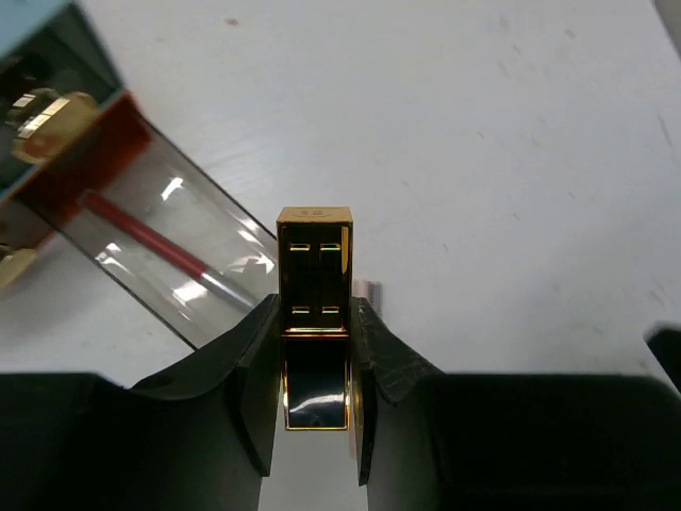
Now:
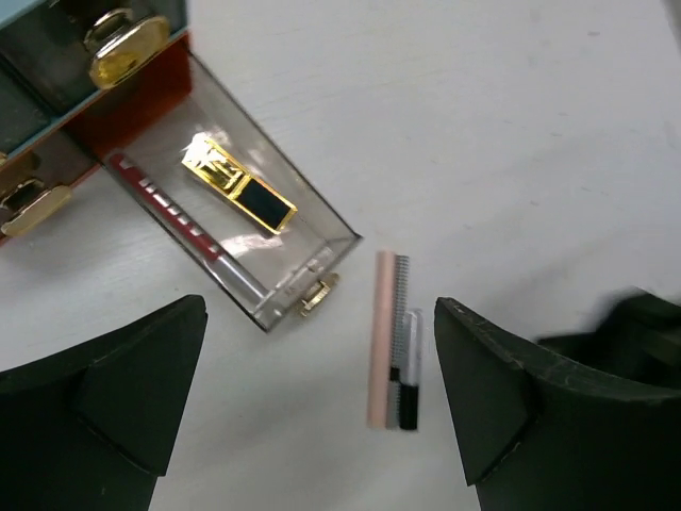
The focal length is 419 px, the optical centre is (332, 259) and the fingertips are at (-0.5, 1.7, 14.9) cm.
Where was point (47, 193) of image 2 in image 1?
[11, 257]
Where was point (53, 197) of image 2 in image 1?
[19, 259]
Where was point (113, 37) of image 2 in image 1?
[32, 117]
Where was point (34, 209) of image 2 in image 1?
[3, 270]
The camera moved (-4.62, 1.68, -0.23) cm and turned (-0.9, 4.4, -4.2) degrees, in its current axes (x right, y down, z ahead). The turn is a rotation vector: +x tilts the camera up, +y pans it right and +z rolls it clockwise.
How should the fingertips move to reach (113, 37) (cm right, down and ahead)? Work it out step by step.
Match in image 1: (32, 117)
Lens distortion: small
With the camera's turn undone = (32, 117) rotated by (0.9, -4.4, 4.2) degrees = (-9, 76)
Shift in x = -9 - 113 = -122 px
Pixels from centre = -9 - 332 = -341 px
Depth = (focal length * move right - pixels from centre * move ahead) / shift = (419 * (-4.62) - (-341) * (-0.23)) / (-122) = (-1935.78 - 78.43) / (-122) = -2014.21 / (-122) = 16.5 cm
Right of the camera ~ -8.7 cm
Down from the camera ~ -8.8 cm
Offset = (right, down, depth) - fingertips = (-8.7, -8.8, 16.5) - (-0.5, 1.7, 14.9) = (-8.2, -10.5, 1.6) cm
Would closing now pinch that exact spot? no
